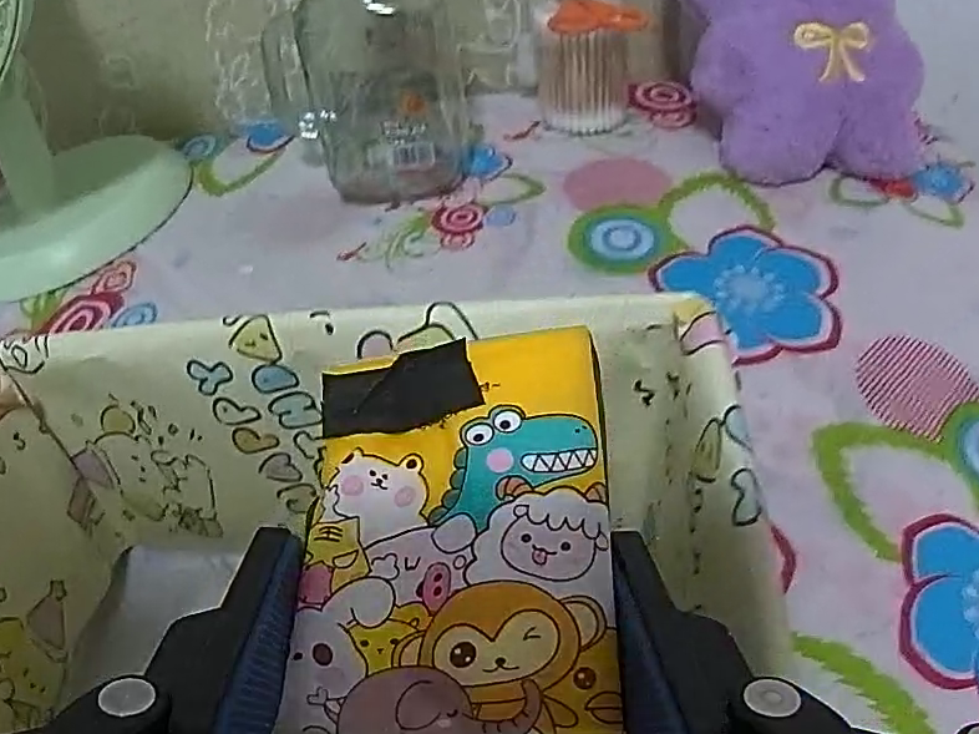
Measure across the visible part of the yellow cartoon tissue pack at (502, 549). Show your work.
Physical span ≈ 4.6 cm
Edges: (307, 561), (609, 543)
Span in the image = √((609 - 307)² + (561 - 543)²) = 303 px
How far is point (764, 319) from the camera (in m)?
0.295
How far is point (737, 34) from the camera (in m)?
0.349
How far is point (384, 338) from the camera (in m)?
0.173
